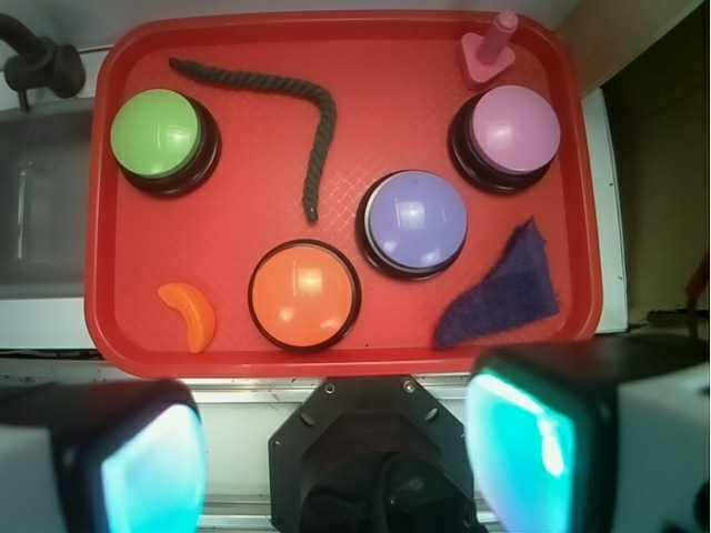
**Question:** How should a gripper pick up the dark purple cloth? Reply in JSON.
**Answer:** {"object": "dark purple cloth", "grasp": "pinch a fold of the fabric from above", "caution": "it is limp and will change shape when lifted"}

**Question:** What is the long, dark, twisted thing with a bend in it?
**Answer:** It is a piece of rope.

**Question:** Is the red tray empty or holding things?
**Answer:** Holding several things

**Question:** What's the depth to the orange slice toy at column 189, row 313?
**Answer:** 10.7 inches

